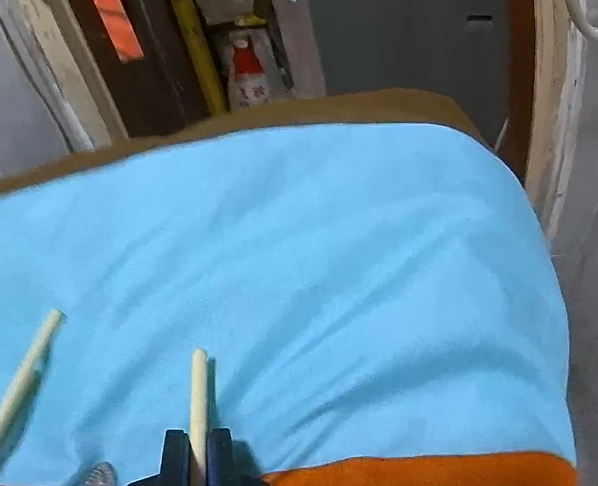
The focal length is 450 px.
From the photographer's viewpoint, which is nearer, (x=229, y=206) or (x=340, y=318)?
(x=340, y=318)

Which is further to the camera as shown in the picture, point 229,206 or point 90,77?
point 90,77

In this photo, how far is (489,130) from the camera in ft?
3.433

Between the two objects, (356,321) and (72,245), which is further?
(72,245)

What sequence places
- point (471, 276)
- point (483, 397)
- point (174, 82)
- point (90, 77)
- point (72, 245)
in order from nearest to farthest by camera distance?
point (483, 397) < point (471, 276) < point (72, 245) < point (90, 77) < point (174, 82)

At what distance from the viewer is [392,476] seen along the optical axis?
0.109 metres

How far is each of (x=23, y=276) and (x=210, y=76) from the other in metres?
1.469

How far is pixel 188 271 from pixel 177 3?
145.2cm

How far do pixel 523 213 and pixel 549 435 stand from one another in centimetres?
10.0

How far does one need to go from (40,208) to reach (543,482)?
237mm

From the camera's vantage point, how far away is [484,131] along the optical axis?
3.439 feet

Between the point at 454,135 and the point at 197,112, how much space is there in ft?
4.494

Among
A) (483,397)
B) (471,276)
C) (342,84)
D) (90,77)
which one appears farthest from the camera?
(342,84)

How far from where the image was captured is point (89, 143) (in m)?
0.613

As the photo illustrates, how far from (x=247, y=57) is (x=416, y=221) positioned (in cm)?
143.4

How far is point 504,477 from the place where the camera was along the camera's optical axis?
10.7cm

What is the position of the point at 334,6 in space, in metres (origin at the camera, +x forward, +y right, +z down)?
(0.824, 0.099, -0.484)

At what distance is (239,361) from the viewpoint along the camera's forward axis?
0.134m

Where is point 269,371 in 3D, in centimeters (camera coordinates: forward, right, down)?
(13.1, -0.8, 3.9)

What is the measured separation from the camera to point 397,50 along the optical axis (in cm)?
90.2

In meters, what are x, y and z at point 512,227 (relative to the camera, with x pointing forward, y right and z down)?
(0.170, 0.089, -0.010)

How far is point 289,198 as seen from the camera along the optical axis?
17.6 cm

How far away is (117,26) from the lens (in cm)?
116.7
